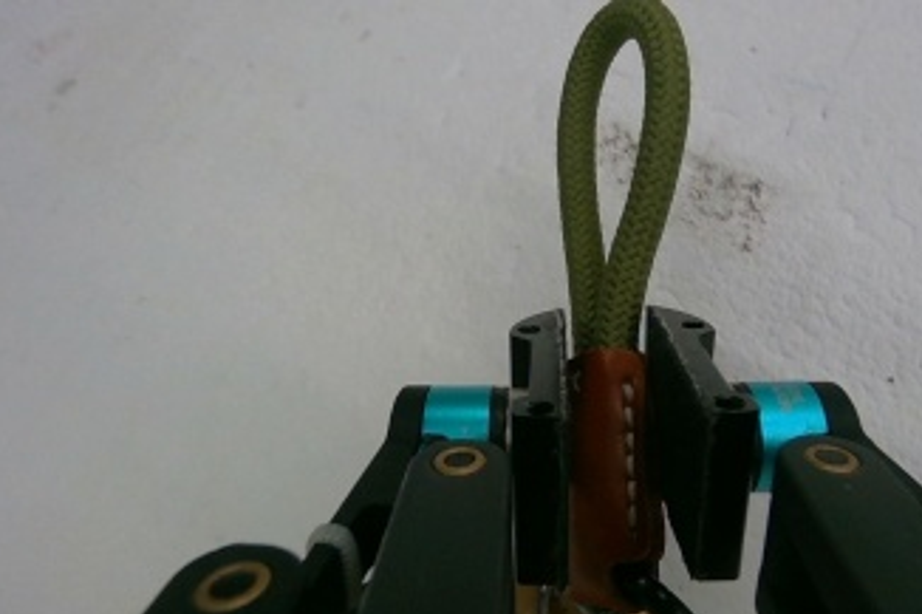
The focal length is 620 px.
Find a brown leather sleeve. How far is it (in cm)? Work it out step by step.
Pixel: (615, 507)
Endpoints: (616, 352), (616, 609)
Span in the image = 609 - 352 = 257 px
Actual span ≈ 3.9 cm
Depth = focal length · actual span / span in the image = 620 · 3.9 / 257 = 9.4 cm
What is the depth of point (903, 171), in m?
0.150
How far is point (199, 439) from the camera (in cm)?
16.5
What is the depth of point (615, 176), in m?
0.167
